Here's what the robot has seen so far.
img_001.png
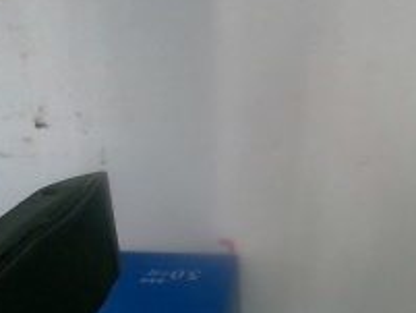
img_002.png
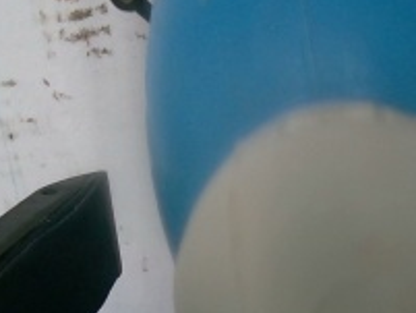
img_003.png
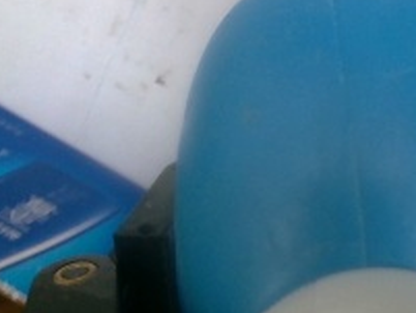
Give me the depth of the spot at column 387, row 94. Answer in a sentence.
It's roughly 72 mm from the lens.
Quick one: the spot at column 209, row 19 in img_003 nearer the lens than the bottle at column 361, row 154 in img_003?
No
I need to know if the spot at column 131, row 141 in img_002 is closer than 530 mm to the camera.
Yes
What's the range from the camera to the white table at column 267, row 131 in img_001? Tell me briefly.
Maybe 269 mm.
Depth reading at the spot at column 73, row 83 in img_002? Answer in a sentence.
That's 283 mm.
